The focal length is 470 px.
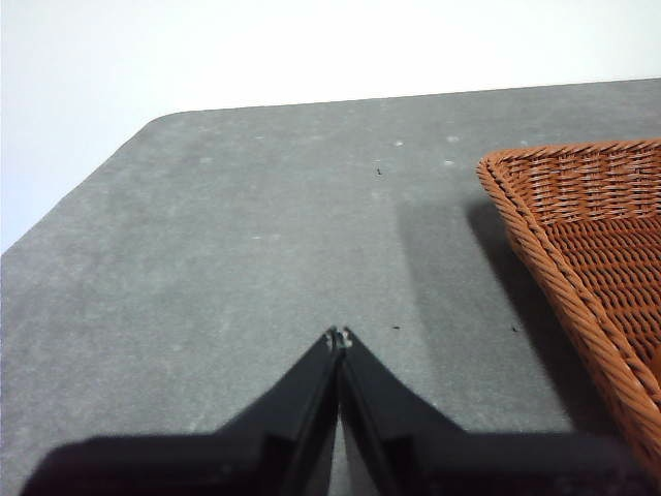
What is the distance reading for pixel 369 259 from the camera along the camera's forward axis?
0.367 meters

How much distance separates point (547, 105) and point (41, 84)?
73.5 centimetres

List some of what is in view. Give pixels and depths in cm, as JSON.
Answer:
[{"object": "basket", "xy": [589, 238], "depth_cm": 35.4}]

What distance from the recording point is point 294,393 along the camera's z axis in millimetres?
92

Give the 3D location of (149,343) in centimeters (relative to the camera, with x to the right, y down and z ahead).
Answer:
(-12.2, 6.1, 30.5)

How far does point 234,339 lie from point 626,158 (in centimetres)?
32.1

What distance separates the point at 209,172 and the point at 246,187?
6.7cm

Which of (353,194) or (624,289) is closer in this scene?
(624,289)

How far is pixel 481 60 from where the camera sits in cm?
70.0

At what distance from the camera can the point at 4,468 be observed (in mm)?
236

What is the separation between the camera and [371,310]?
0.317 metres

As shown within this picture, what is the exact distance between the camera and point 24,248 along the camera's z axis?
41.8 centimetres

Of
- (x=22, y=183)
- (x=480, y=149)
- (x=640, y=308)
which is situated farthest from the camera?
(x=22, y=183)

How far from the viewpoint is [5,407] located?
26.9cm

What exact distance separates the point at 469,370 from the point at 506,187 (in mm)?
126

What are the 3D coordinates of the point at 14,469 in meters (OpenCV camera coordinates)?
(-0.163, 0.112, 0.236)

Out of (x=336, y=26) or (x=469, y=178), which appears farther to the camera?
(x=336, y=26)

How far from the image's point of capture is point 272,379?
0.896 ft
